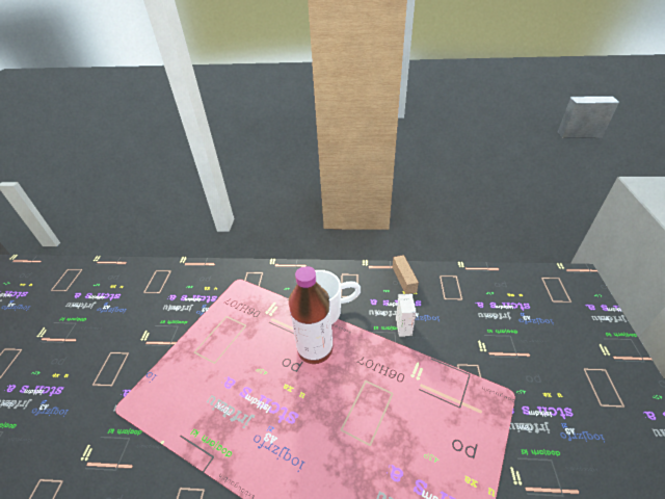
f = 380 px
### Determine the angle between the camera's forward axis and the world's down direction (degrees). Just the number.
47

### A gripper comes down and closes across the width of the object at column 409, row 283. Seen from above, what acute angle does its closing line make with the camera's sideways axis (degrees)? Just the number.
11

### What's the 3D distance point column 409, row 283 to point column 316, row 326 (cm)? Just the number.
24

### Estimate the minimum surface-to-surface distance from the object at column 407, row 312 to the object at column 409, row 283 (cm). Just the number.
6

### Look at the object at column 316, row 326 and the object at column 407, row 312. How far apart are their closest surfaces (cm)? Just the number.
12

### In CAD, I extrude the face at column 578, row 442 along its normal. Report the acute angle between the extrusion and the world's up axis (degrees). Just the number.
0

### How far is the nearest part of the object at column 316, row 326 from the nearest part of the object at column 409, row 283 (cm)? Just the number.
18

